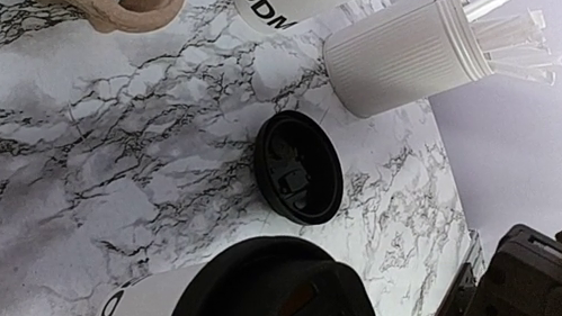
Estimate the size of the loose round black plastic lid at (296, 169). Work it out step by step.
True size: about 8.8 cm
Edges: (282, 111), (311, 224)
Size in pixels = sqrt((311 - 282)^2 + (224 - 111)^2) = 117 px
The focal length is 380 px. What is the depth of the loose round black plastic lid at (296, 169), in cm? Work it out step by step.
Depth = focal length * true size / size in pixels = 380 * 8.8 / 117 = 28.6 cm
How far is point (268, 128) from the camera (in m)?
0.27
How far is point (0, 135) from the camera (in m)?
0.14
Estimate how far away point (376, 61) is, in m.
0.36
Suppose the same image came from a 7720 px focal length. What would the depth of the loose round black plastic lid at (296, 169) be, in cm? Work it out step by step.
Depth = focal length * true size / size in pixels = 7720 * 8.8 / 117 = 580.6 cm
